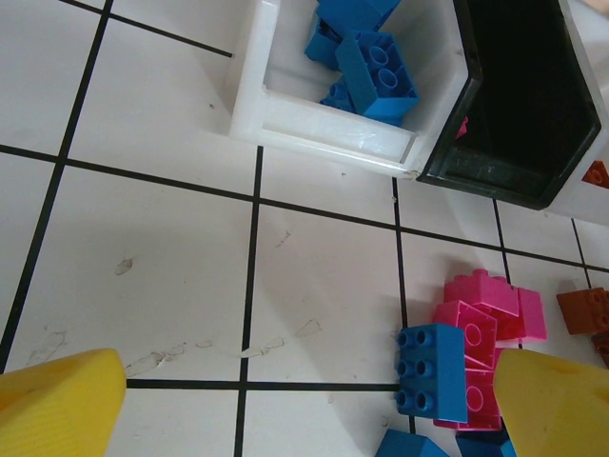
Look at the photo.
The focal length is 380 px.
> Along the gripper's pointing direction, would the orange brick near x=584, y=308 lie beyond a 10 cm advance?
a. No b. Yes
b.
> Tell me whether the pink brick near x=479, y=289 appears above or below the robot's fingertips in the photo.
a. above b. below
a.
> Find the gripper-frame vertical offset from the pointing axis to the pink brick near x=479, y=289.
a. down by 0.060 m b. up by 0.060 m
a.
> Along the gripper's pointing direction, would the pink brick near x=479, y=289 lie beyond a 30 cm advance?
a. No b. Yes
a.
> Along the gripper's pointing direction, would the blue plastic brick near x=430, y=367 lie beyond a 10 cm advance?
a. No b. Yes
a.
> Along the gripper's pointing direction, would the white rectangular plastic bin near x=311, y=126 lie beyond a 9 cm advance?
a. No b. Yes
b.
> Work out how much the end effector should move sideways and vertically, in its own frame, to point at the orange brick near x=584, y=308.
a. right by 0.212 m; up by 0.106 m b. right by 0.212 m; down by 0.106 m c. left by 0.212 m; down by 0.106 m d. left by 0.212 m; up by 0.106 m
b.
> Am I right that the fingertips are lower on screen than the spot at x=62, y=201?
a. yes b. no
a.
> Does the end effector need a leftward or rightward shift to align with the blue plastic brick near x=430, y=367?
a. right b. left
a.
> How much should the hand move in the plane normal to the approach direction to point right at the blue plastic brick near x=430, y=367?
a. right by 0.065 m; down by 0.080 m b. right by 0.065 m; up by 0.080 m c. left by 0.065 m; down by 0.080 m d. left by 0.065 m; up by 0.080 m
a.
